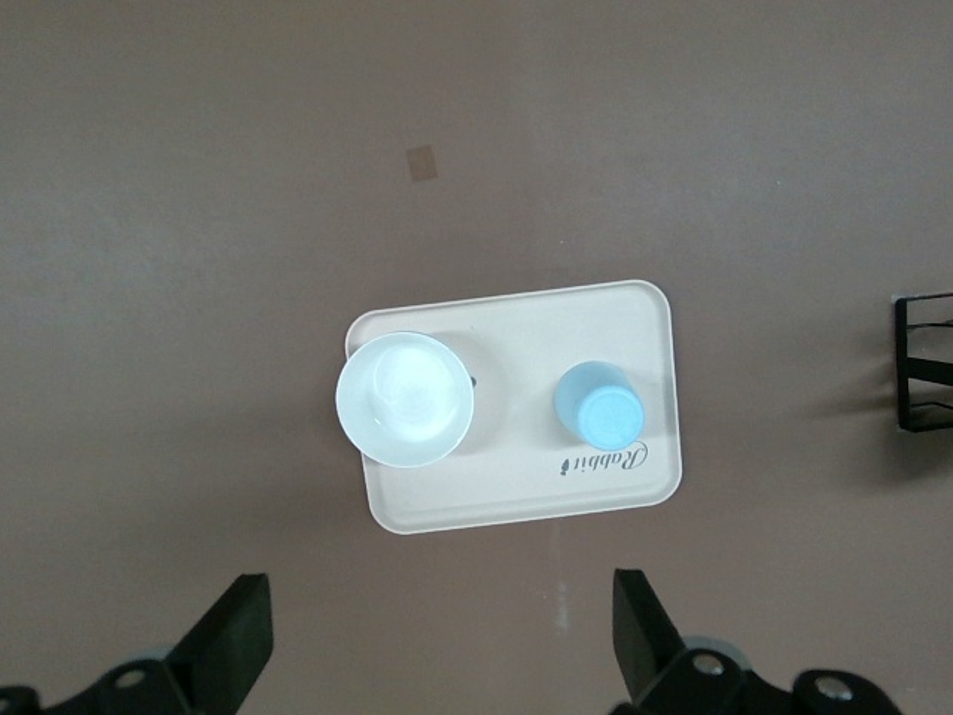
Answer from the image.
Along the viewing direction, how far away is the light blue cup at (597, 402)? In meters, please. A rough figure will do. 0.47 meters
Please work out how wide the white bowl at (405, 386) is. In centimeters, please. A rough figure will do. 12 centimeters
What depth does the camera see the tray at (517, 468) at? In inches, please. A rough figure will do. 22 inches
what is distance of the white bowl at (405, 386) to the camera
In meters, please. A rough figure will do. 0.54 meters
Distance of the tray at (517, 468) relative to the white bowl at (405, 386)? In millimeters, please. 136 millimeters
